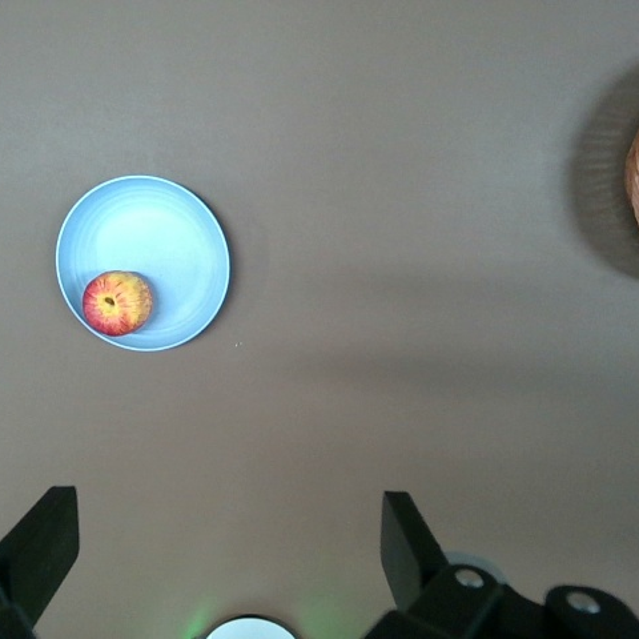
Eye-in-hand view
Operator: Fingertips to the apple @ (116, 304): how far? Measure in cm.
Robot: 43.1
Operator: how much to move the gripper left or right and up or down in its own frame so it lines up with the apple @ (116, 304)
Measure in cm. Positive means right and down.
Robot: (-15.0, -5.0)
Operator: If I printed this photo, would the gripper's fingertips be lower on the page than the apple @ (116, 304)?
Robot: yes
